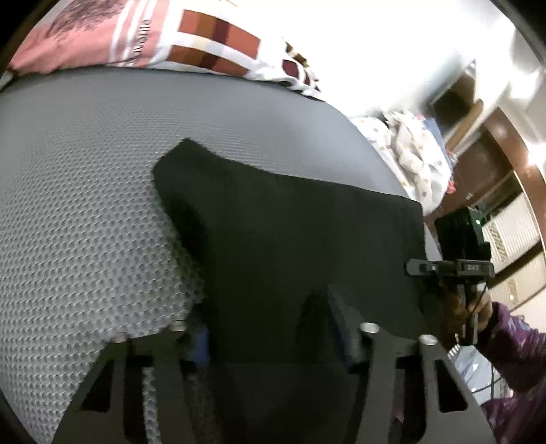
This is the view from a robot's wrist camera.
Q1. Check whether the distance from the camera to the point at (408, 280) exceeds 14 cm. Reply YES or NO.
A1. YES

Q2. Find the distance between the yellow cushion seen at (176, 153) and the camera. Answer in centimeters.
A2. I can't tell, because I don't see any yellow cushion.

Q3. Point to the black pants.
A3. (300, 239)

